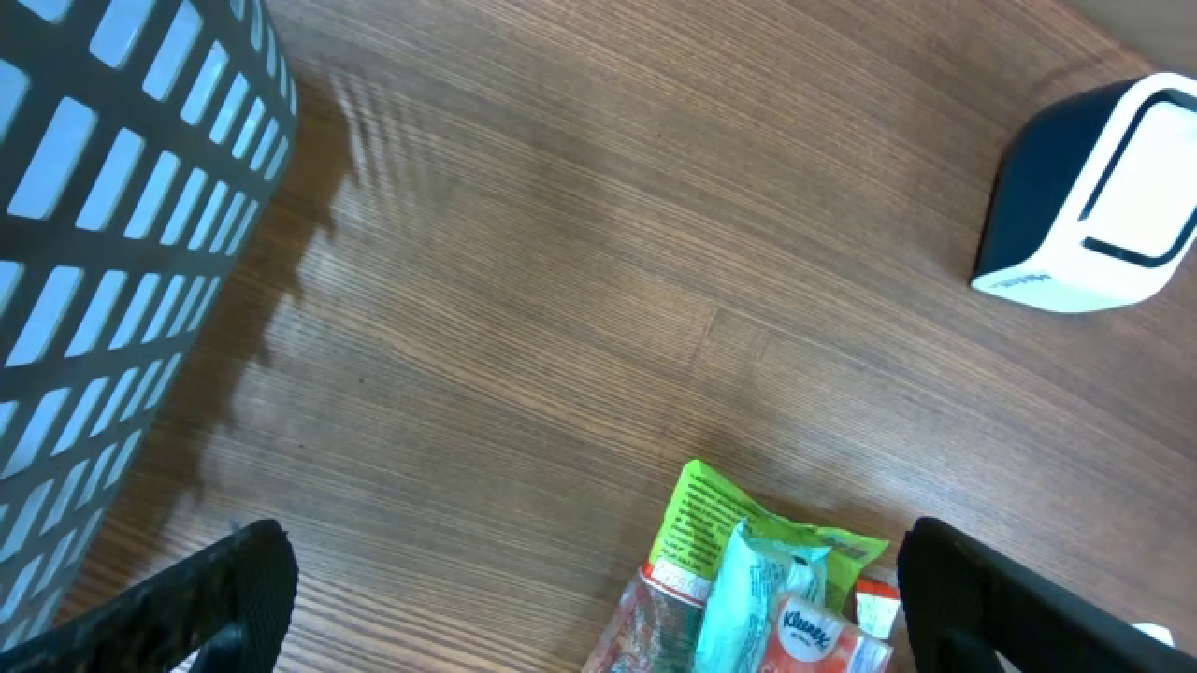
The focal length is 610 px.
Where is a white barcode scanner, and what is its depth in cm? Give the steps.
Location: (1091, 225)
Endpoints: (1084, 94), (1084, 311)
Span in the image = 311 - 94 = 217 px
Physical span: about 12.6 cm
Depth = focal length * physical span / span in the image = 610 * 12.6 / 217 = 35.4 cm
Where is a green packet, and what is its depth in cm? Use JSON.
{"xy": [707, 507], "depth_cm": 33.6}
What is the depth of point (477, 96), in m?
0.328
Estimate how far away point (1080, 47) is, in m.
0.403
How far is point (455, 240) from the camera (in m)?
0.328
